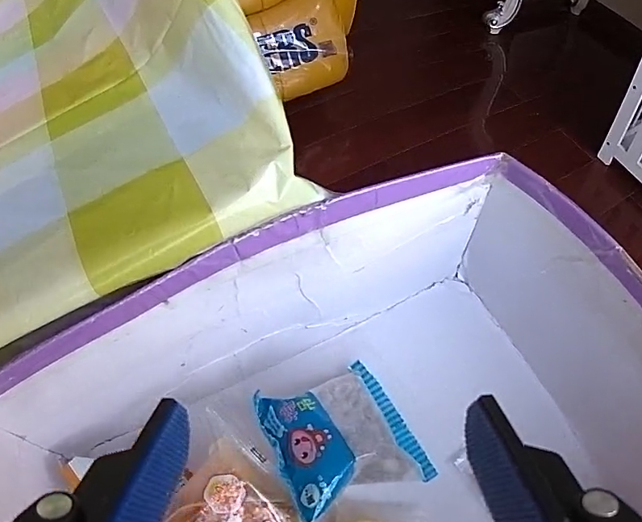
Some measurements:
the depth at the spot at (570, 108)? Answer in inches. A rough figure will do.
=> 46 inches
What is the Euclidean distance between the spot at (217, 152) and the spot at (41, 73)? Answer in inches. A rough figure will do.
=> 6 inches
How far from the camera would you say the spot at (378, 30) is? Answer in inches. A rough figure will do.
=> 53 inches
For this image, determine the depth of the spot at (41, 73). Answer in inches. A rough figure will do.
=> 10 inches
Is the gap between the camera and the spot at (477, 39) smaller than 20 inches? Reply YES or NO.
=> NO
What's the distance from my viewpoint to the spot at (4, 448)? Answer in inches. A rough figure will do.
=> 8 inches
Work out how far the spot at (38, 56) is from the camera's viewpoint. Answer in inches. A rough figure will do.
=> 11 inches
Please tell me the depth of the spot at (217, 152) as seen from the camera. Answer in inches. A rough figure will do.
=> 8 inches
